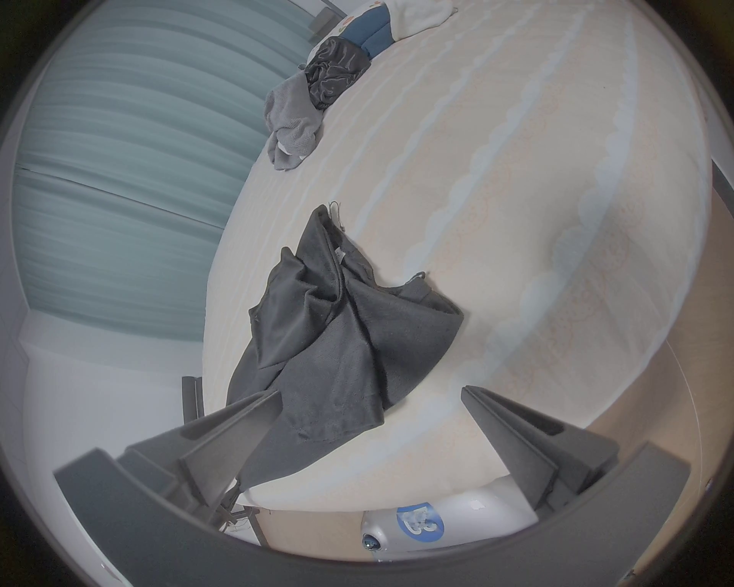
Question: Figure out the depth difference between the spot at (205,242) and the closer spot at (314,440)
Give it in cm. Format: JSON
Answer: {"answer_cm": 122}

Question: Looking at this photo, what's the depth of the spot at (339,385) (cm)? Format: JSON
Answer: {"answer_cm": 14}

Question: depth from camera for the spot at (417,196)
Give it in cm. Format: JSON
Answer: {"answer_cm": 14}

Question: how far is it the spot at (537,295) to the spot at (417,196)
Give it in cm. Format: JSON
Answer: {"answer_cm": 11}

